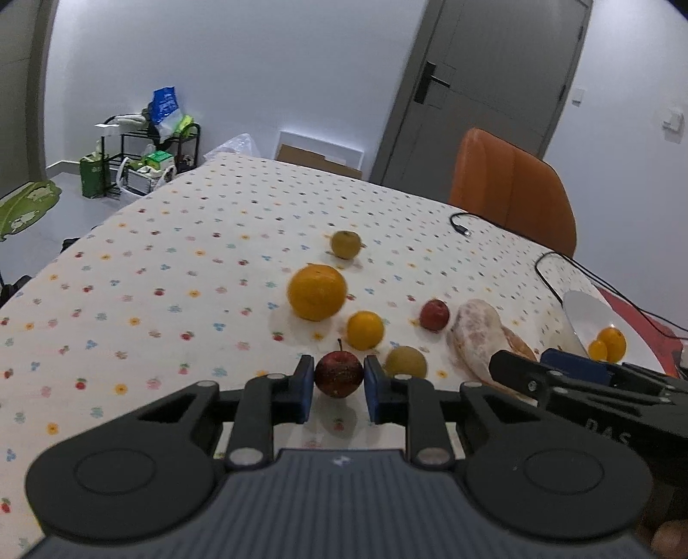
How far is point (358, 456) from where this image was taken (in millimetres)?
60

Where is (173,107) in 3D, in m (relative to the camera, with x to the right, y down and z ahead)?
(-0.922, -0.990, 1.379)

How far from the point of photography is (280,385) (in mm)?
103

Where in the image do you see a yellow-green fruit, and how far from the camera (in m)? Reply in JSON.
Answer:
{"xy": [405, 362], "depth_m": 0.181}

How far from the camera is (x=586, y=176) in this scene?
1081 millimetres

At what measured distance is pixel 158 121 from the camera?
51.54 inches

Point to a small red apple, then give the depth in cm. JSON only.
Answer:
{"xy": [434, 315], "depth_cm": 23.7}

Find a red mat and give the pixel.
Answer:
[645,323]

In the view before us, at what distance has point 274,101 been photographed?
145.5 centimetres

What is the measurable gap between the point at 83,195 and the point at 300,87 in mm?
1561

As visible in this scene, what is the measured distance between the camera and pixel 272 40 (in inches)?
49.51

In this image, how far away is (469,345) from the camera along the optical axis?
21.7cm

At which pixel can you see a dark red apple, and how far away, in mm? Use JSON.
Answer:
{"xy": [339, 373], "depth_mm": 138}

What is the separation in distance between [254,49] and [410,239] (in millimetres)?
1590

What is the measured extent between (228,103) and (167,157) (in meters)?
0.450

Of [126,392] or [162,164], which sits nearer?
[126,392]

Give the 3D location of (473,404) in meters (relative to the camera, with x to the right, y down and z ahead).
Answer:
(0.038, 0.034, 0.083)

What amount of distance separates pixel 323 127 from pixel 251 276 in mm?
1531

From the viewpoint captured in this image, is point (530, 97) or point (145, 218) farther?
point (530, 97)

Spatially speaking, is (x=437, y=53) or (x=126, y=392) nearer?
(x=126, y=392)

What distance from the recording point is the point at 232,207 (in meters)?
0.318
